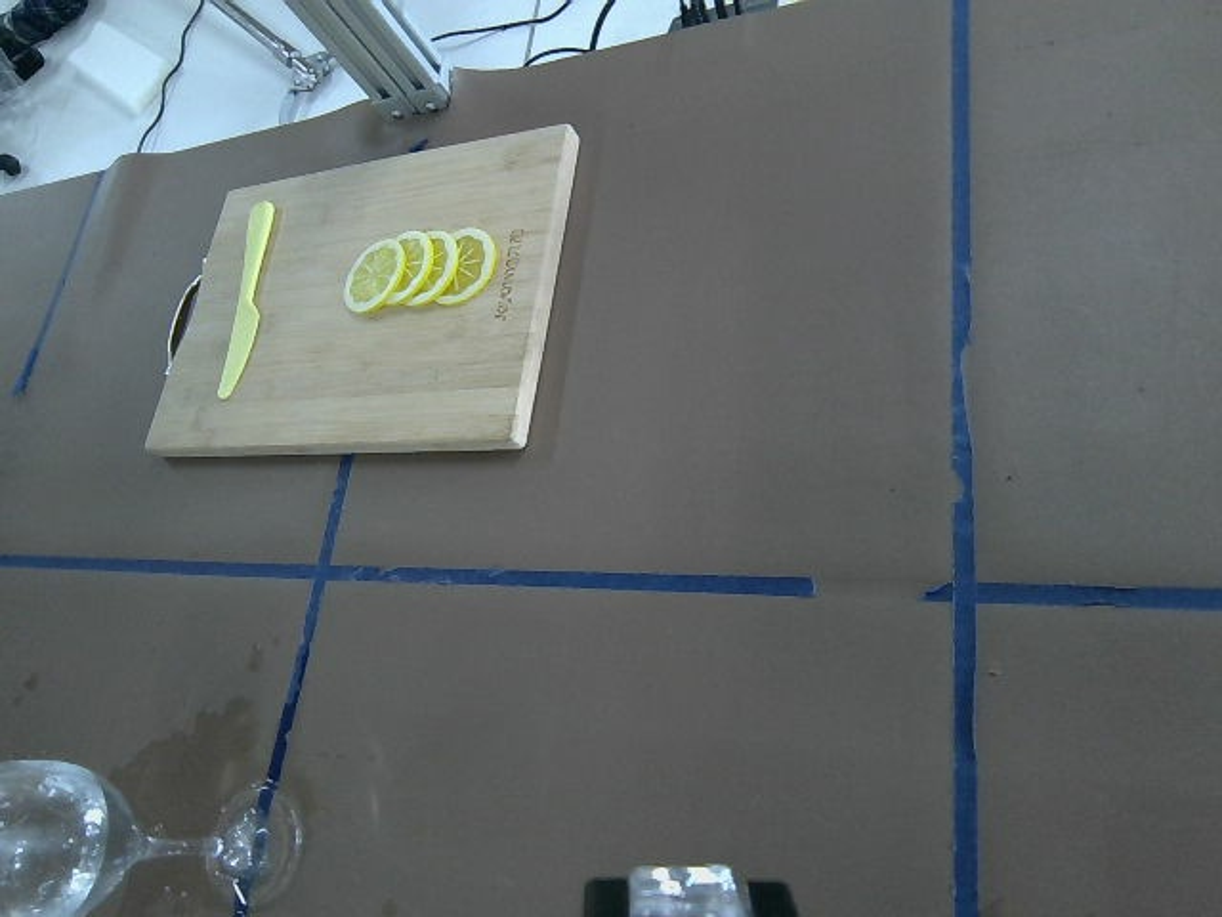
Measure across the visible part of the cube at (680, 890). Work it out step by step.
Real span ≈ 1.9 cm
Edge pixels: (629, 890), (743, 890)
Span in pixels = 743 - 629 = 114 px
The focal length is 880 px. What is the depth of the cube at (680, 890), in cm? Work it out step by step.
Depth = focal length × real span / span in pixels = 880 × 1.9 / 114 = 14.7 cm
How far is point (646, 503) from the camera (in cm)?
50.6
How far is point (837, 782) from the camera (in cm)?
41.4
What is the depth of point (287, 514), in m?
0.614
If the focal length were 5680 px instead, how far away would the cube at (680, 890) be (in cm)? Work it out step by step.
Depth = focal length × real span / span in pixels = 5680 × 1.9 / 114 = 94.7 cm
